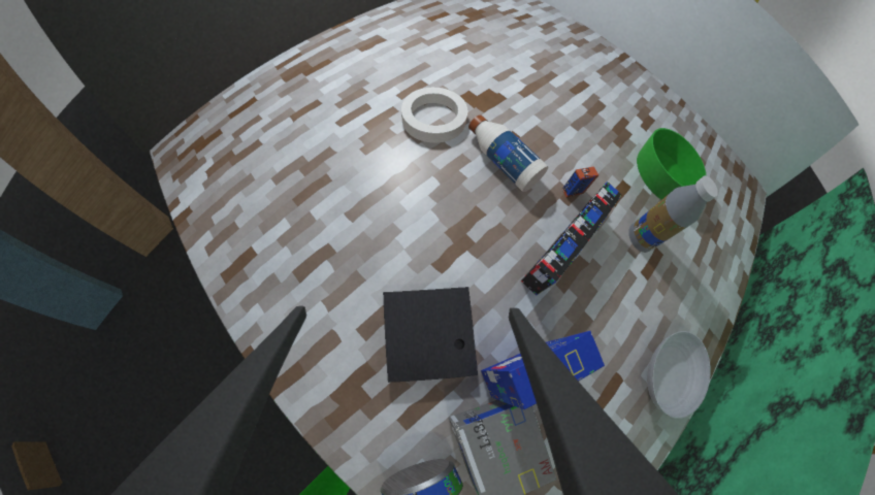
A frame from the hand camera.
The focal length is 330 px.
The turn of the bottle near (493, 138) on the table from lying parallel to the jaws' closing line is 52°.
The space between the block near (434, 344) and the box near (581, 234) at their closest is 7.4 centimetres.
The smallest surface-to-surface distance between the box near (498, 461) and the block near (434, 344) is 3.9 centimetres.
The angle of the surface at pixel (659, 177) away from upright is 3°.
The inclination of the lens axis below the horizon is 69°.
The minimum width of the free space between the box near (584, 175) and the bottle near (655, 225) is 9.4 centimetres.
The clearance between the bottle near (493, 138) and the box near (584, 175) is 3.5 centimetres.
